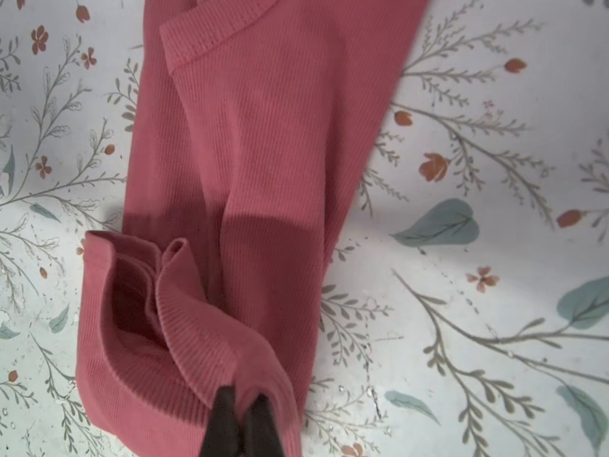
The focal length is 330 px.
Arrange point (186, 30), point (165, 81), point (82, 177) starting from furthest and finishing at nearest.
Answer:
point (82, 177) > point (165, 81) > point (186, 30)

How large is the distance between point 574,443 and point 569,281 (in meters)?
0.063

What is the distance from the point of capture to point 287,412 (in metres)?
0.101

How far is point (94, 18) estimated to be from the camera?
0.593 ft

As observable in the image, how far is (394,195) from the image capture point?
0.164m

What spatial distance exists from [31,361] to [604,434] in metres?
0.319

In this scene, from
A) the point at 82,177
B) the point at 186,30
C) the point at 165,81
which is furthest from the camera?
the point at 82,177

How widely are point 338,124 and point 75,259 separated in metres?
0.184

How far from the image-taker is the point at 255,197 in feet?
0.488

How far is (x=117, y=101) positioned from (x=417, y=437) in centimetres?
23.2

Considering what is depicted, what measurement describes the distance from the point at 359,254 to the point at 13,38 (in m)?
0.262

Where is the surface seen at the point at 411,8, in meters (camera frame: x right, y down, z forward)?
(0.044, -0.088, 0.150)

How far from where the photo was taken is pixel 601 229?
153 millimetres

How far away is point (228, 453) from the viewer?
0.068 m

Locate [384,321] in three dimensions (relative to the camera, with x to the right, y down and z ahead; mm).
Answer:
(36, 41, 170)

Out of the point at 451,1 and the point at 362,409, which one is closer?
the point at 451,1

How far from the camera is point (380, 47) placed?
0.152 metres

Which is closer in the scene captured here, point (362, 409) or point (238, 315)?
point (238, 315)

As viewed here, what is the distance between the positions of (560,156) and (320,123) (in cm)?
9.5

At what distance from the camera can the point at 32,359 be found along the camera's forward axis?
212 millimetres

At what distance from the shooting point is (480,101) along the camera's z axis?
15.5cm

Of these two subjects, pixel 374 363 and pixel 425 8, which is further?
pixel 374 363

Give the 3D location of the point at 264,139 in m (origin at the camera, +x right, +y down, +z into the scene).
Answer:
(-0.019, -0.037, 0.146)
